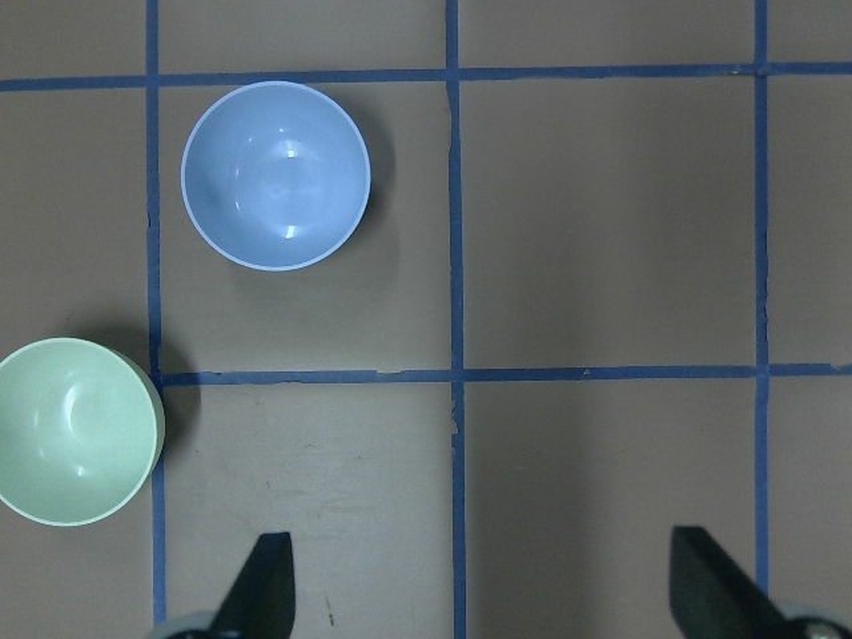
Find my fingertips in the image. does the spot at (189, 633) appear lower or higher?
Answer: Lower
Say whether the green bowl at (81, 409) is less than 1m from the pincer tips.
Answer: Yes
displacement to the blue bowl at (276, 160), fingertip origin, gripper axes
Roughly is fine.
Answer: Left 0.14m, up 0.15m, forward 0.34m
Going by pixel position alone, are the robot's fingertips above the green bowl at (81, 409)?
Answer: No
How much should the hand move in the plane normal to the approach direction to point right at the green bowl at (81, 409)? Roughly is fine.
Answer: Left 0.29m, down 0.05m
